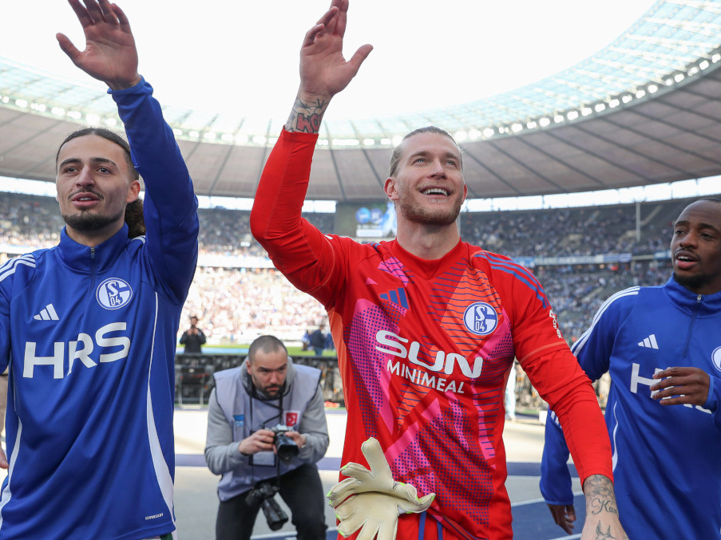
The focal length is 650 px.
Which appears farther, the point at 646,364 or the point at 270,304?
the point at 270,304

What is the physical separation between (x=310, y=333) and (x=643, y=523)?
1709 cm

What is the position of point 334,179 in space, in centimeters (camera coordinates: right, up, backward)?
(-162, 584, -4263)

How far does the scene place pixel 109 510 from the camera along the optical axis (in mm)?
2216

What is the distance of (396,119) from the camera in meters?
35.0

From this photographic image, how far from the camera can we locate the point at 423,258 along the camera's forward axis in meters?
2.29

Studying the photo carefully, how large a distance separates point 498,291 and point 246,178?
4270 cm

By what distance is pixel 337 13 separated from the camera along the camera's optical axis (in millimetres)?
2029

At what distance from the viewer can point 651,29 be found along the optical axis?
23.4 metres

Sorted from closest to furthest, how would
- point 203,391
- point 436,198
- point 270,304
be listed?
point 436,198 → point 203,391 → point 270,304

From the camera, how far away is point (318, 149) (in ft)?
123

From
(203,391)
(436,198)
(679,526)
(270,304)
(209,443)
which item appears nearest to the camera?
(436,198)

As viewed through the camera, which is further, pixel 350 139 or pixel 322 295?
pixel 350 139

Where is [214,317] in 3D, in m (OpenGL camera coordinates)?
(-9.49, -3.13, -43.12)

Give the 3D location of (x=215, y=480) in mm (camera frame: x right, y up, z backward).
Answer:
(-1879, -2736, -8522)

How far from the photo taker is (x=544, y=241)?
46.5 metres

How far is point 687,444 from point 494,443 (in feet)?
4.14

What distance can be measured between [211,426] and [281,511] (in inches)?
32.3

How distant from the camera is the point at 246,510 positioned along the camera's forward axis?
4.50 meters

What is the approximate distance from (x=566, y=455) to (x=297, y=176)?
1839 millimetres

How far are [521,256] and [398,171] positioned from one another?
44.9 metres

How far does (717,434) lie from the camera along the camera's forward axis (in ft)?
9.15

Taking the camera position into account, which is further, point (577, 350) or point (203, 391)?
point (203, 391)
